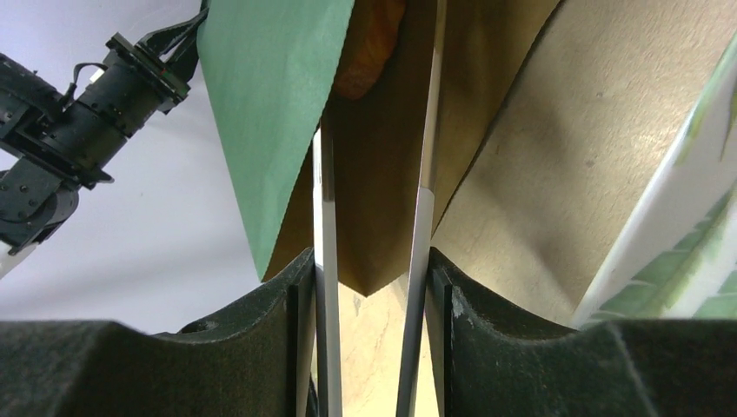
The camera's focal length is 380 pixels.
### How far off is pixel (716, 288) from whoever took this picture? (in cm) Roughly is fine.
9 cm.

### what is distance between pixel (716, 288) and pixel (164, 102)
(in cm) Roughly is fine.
46 cm.

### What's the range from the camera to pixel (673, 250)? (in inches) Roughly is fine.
4 in.

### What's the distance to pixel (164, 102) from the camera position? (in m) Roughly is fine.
0.40 m.

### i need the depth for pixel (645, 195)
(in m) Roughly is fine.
0.09 m.

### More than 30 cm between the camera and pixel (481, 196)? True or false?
False.

